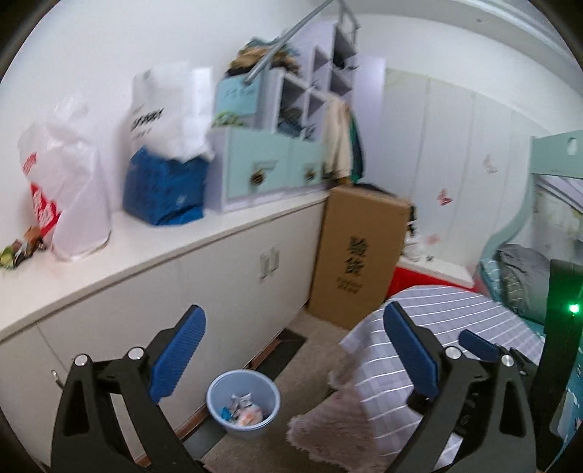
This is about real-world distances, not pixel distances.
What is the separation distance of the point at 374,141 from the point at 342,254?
0.963 m

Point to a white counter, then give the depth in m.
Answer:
[153,251], 0.435 m

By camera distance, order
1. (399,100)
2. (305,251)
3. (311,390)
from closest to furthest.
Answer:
(311,390)
(305,251)
(399,100)

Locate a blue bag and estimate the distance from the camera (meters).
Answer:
[164, 186], 0.536 meters

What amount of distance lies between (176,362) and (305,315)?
1.431m

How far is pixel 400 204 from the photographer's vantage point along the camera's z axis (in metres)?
1.024

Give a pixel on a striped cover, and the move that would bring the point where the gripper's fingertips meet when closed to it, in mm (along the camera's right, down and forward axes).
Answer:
(456, 328), offset (374, 161, 258)

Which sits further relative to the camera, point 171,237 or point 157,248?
point 171,237

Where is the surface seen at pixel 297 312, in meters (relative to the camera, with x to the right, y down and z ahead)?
(0.028, 0.446, 1.387)

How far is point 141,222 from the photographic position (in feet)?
1.922

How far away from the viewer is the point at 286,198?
1054 millimetres

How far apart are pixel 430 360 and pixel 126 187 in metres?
0.863

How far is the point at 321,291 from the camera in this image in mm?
1372

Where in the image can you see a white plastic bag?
(69,189)

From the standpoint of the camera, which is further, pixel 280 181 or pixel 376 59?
pixel 376 59

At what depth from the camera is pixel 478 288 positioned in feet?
4.174

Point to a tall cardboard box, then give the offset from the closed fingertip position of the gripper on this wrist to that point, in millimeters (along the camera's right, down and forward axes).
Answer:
(359,255), offset (359, 32, 1052)

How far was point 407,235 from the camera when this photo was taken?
148.8 cm

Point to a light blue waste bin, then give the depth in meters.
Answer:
(243, 402), 0.735 meters

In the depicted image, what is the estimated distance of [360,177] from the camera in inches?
54.66

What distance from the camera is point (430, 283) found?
4.499 feet

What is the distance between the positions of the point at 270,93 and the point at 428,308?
3.011 ft

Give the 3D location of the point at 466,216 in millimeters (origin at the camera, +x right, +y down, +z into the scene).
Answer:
(1369, -211, 1372)
